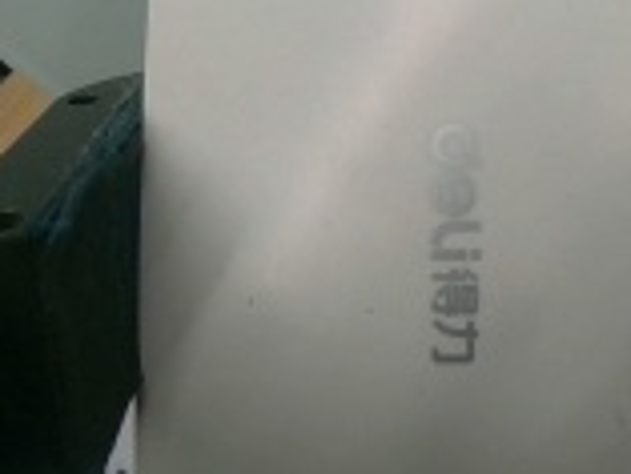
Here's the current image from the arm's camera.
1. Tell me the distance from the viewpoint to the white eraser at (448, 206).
Approximately 0.087 metres.
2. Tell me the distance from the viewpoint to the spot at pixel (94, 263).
Approximately 0.080 metres.
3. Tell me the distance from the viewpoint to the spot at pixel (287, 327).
Approximately 0.089 metres.
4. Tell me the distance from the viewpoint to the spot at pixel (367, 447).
Approximately 0.090 metres.
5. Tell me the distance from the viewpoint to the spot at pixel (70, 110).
Approximately 0.092 metres.
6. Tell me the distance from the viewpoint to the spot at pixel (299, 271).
Approximately 0.089 metres.
